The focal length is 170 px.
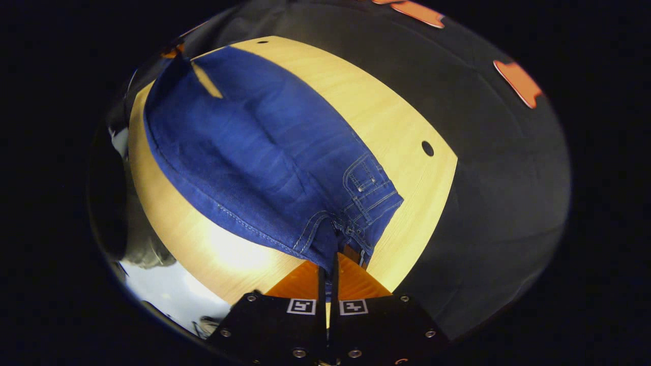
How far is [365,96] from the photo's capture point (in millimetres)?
312

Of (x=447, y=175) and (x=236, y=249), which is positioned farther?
(x=447, y=175)

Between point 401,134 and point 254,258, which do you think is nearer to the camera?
point 254,258

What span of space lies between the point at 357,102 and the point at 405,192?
9.09 inches

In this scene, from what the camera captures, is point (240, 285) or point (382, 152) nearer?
point (240, 285)

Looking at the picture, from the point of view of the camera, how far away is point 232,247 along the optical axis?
17.3 centimetres

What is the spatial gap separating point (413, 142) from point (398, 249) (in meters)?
0.266

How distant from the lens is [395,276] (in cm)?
24.0

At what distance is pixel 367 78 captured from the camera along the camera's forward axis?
34.2 cm

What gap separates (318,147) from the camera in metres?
0.220

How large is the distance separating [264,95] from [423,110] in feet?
1.336

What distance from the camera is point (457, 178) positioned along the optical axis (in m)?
0.401

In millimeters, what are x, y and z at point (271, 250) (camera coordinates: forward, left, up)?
(188, 71, -93)

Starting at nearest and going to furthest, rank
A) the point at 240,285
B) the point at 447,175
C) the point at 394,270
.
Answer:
the point at 240,285
the point at 394,270
the point at 447,175

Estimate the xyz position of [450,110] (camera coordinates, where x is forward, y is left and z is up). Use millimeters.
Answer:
(285, -323, 227)

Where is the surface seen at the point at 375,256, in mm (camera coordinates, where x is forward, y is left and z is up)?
(231, -79, -126)

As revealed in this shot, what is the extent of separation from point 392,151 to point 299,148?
18.4 centimetres

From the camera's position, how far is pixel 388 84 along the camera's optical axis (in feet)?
1.161

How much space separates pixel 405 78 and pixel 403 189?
1.117ft

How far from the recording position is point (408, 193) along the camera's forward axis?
0.928 feet

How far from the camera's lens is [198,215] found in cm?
16.6

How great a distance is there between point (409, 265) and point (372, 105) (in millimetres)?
389

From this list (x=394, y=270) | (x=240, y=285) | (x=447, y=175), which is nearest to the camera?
(x=240, y=285)
